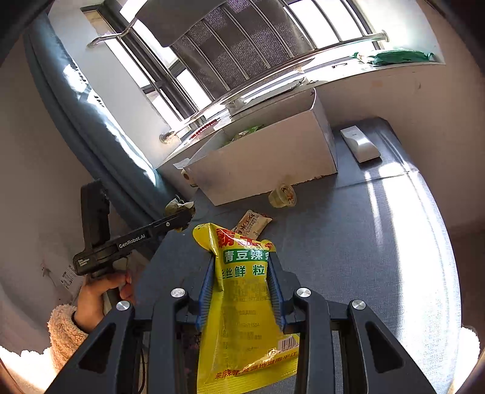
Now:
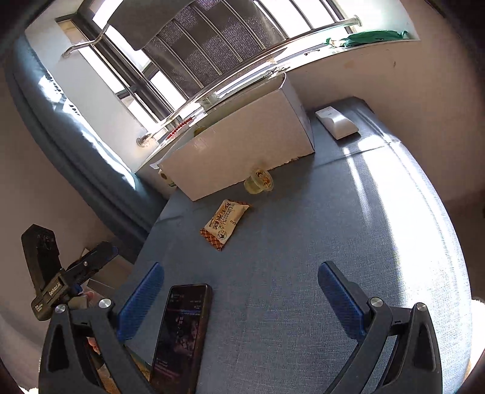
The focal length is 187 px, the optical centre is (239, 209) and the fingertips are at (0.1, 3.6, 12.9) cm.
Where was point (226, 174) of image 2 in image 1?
[250, 184]
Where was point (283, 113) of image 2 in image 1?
[311, 132]
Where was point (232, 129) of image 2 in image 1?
[260, 144]
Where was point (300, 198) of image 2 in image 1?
[320, 218]
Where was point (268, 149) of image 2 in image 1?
[293, 165]
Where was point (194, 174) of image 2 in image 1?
[219, 181]
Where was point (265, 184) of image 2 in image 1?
[289, 199]
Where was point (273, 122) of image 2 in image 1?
[300, 142]
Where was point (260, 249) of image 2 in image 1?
[280, 261]
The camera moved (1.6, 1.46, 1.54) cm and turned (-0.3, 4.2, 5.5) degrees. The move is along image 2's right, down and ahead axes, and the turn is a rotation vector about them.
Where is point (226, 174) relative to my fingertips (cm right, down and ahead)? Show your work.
In image 1: (250, 184)
Lens distortion: small
Without the rotation = (250, 184) rotated by (0.3, -4.2, -5.5) degrees = (234, 183)
Shift in y = 183 - 174 = 9 px, too small to triangulate
Depth ≈ 34.7 cm
Right of the camera ≈ -2.3 cm
Down from the camera ≈ -6.6 cm
Offset = (right, down, depth) - fingertips = (-2.3, -6.6, 34.7) - (0.1, 3.6, 12.9) = (-2.4, -10.2, 21.8) cm
Would closing now pinch that exact spot? no
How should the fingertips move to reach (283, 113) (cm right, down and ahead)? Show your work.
In image 1: (311, 132)
Lens distortion: too large to triangulate
Depth ≈ 24.2 cm
Right of the camera ≈ 6.5 cm
Down from the camera ≈ -14.0 cm
Offset = (right, down, depth) - fingertips = (6.5, -14.0, 24.2) - (0.1, 3.6, 12.9) = (6.4, -17.6, 11.3) cm
Would closing now pinch that exact spot? no
